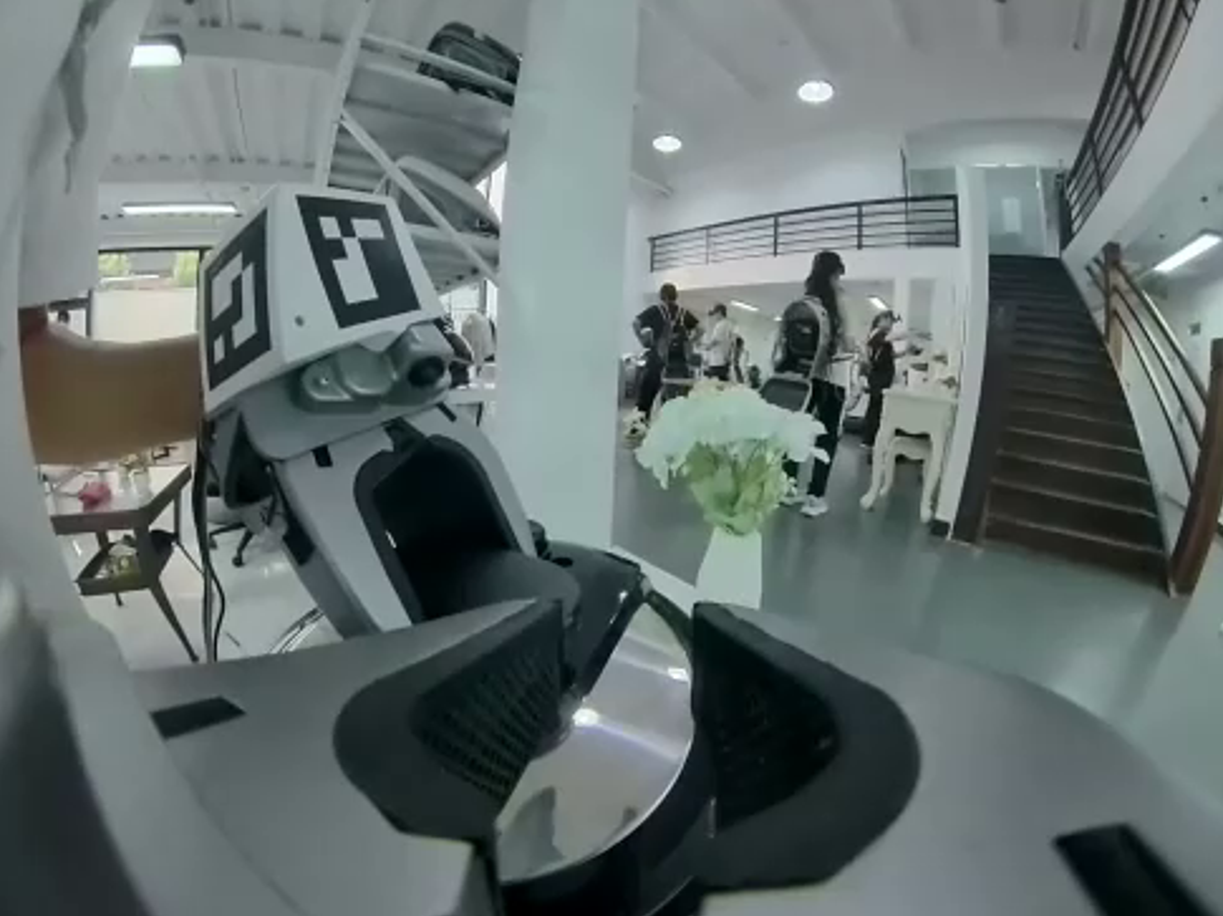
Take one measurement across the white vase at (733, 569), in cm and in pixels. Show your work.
Physical size ~ 6.5 cm
Opposite edges: (699, 569), (762, 569)
Size in the image = 762 - 699 = 63 px
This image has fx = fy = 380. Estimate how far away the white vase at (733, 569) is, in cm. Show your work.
Distance = focal length * physical size / size in the image = 380 * 6.5 / 63 = 39.2 cm
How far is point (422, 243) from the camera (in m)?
0.97
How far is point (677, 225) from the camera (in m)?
7.49
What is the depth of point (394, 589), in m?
0.11
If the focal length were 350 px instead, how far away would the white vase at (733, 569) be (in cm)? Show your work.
Distance = focal length * physical size / size in the image = 350 * 6.5 / 63 = 36.1 cm
